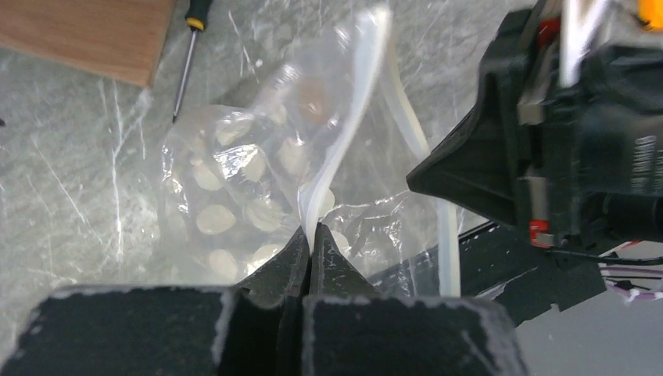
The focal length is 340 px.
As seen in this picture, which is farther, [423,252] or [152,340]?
[423,252]

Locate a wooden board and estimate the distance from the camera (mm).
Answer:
[86,35], 323 mm

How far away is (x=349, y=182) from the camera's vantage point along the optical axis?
36.4cm

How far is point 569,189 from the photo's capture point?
13.5 cm

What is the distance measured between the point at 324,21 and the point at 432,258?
0.932ft

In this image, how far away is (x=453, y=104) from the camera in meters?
0.380

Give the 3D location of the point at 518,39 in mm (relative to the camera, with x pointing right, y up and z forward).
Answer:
(73, 58, 129)

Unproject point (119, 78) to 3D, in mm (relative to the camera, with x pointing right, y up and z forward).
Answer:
(-207, 109, 328)

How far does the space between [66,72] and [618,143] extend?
43.5 centimetres

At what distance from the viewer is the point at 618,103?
11.9 centimetres

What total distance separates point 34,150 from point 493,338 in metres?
0.429

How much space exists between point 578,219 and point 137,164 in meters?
0.361

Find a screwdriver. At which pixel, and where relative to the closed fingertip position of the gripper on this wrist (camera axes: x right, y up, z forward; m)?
[188,55], offset (-0.140, 0.155, 0.194)

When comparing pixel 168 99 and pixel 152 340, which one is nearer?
pixel 152 340

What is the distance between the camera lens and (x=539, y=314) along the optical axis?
38.4 centimetres

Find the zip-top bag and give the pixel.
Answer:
(227,180)

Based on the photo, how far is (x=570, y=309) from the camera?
390 mm

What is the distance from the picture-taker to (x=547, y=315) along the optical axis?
0.386 meters

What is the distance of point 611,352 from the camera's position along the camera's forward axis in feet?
1.297

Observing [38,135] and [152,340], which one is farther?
[38,135]
